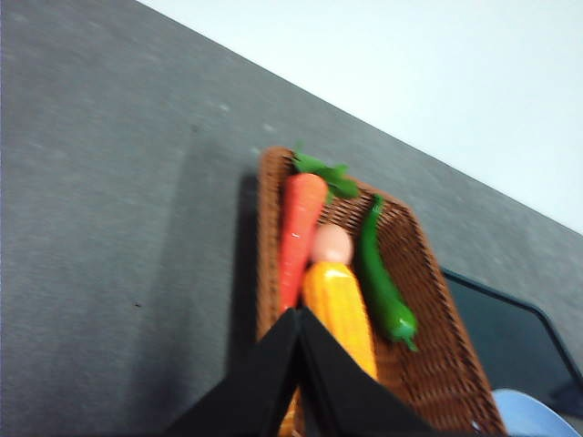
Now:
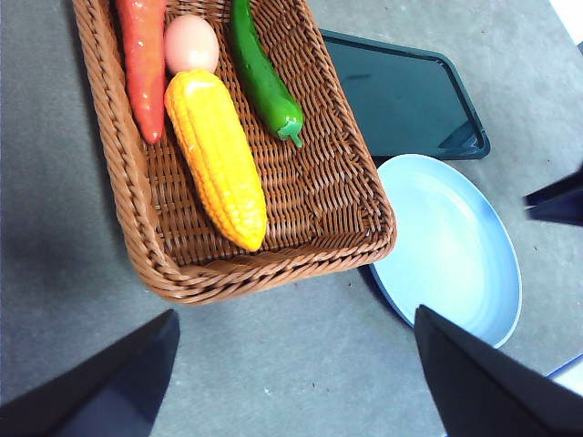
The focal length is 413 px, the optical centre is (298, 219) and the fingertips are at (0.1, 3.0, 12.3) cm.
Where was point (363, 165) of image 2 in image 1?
[478, 384]
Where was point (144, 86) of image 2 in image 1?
[289, 266]
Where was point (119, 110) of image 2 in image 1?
[277, 275]
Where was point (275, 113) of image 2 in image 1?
[390, 313]
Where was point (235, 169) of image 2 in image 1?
[357, 351]
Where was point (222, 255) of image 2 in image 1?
out of view
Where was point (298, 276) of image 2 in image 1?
out of view
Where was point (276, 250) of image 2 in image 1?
out of view
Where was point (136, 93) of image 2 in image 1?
[281, 270]
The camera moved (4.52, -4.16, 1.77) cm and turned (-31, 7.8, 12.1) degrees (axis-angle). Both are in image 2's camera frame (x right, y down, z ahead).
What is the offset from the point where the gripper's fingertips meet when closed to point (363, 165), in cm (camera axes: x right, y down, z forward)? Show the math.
Match in image 1: (478, 384)
Lens distortion: small
Without the rotation = (478, 384) rotated by (31, -7.8, -12.1) degrees = (413, 119)
Shift in x = 413 - 363 = 50 px
Pixels from centre = 413 - 298 = 115 px
Depth = (focal length * move right - pixels from centre * move ahead) / shift = (413 * 4.52 - 115 * 1.77) / 50 = (1866.76 - 203.55) / 50 = 1663.21 / 50 = 33.3 cm
Right of the camera = (x - centre x) * depth / focal length = (363 - 298) * 33.3 / 413 = 5.2 cm
Down from the camera = (y - centre y) * depth / focal length = (165 - 219) * 33.3 / 413 = -4.4 cm
From the fingertips = (right, down, depth) - fingertips = (5.2, -4.4, 33.3) - (0.1, 3.0, 12.3) = (5.1, -7.4, 21.0) cm
If I closed now, would that point be between the fingertips? no
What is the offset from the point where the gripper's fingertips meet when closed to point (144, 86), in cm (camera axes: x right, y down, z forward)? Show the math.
Match in image 1: (289, 266)
Lens distortion: small
Without the rotation = (289, 266) rotated by (31, -7.8, -12.1) degrees = (213, 39)
Shift in x = 213 - 144 = 69 px
Pixels from centre = 213 - 298 = -85 px
Depth = (focal length * move right - pixels from centre * move ahead) / shift = (413 * 4.52 - (-85) * 1.77) / 69 = (1866.76 - (-150.45)) / 69 = 2017.21 / 69 = 29.2 cm
Right of the camera = (x - centre x) * depth / focal length = (144 - 298) * 29.2 / 413 = -10.9 cm
Down from the camera = (y - centre y) * depth / focal length = (86 - 219) * 29.2 / 413 = -9.4 cm
From the fingertips = (right, down, depth) - fingertips = (-10.9, -9.4, 29.2) - (0.1, 3.0, 12.3) = (-11.0, -12.4, 16.9) cm
If I closed now, would that point be between the fingertips? no
